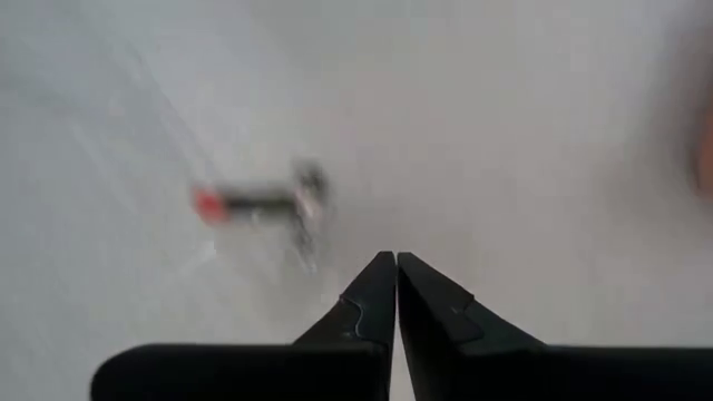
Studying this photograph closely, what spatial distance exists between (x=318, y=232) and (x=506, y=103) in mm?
123

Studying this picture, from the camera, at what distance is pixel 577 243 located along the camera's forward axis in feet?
0.631

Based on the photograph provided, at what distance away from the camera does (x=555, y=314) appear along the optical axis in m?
0.192

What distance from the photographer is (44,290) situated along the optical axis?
0.202 metres

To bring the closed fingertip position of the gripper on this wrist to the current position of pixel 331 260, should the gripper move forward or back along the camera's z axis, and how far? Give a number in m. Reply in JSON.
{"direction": "forward", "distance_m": 0.088}

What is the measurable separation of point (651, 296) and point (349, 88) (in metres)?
0.196

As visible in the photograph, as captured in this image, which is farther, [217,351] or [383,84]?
[383,84]

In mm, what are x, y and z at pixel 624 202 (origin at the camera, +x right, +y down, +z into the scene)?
(142, 0, 192)

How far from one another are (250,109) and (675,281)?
0.807 feet

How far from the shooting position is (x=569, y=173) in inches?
7.61

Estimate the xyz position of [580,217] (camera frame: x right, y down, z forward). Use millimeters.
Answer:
(118, 9, 193)

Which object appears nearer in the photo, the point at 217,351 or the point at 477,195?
the point at 217,351

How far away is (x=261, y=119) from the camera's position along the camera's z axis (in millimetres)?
200

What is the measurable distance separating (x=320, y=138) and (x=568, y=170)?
0.442ft

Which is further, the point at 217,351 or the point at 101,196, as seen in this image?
the point at 101,196

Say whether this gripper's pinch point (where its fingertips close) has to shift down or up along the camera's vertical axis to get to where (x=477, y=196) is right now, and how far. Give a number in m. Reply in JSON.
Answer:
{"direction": "up", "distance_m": 0.021}

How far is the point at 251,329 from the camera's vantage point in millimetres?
197

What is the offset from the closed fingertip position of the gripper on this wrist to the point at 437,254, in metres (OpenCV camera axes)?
(0.031, 0.010, 0.086)

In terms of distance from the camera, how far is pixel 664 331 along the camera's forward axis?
0.190m

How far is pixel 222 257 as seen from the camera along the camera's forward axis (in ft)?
0.653

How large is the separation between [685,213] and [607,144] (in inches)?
2.15

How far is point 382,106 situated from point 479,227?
0.084 m

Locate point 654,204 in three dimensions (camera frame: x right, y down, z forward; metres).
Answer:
(0.157, 0.001, 0.191)

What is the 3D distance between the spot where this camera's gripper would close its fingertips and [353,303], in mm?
40

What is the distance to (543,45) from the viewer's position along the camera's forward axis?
19.6 cm
